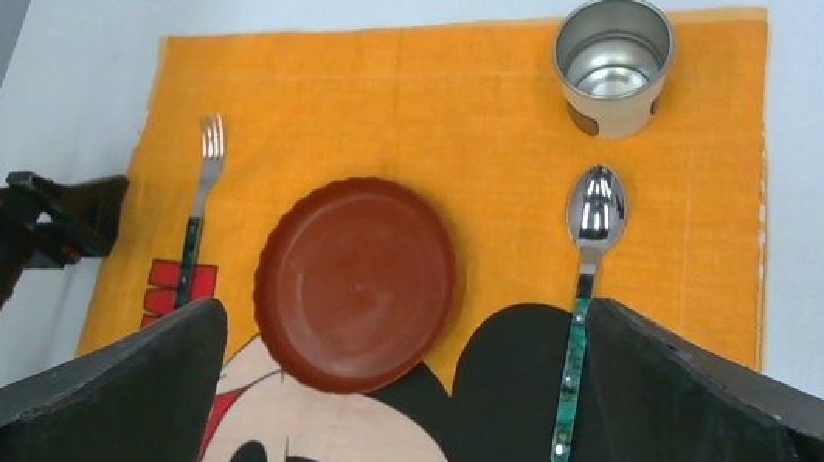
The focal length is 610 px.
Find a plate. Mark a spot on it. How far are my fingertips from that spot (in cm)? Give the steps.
Where the fingertips would meet: pixel (403, 312), depth: about 14.9 cm
Plate: pixel (354, 282), depth: about 49.8 cm
Forward = object depth - fingertip depth = 49.8 - 14.9 = 34.9 cm
Right of the fingertips: about -4.9 cm
Down from the fingertips: about 2.3 cm
Total distance = sqrt(forward^2 + right^2 + down^2) = sqrt(34.9^2 + (-4.9)^2 + 2.3^2) = 35.3 cm
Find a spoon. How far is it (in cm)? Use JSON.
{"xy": [596, 205], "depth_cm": 43.6}
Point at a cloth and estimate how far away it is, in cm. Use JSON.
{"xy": [452, 112], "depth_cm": 51.6}
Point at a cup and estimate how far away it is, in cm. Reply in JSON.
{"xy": [613, 45], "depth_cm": 45.1}
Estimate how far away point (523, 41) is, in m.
0.516
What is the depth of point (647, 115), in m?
0.451
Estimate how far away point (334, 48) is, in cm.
57.4
